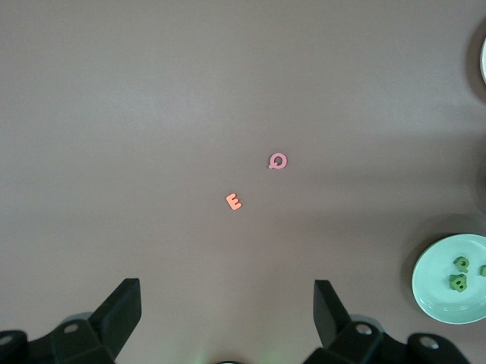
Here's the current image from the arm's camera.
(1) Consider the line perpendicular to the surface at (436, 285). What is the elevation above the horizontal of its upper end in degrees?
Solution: 89
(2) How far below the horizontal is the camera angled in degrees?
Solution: 80
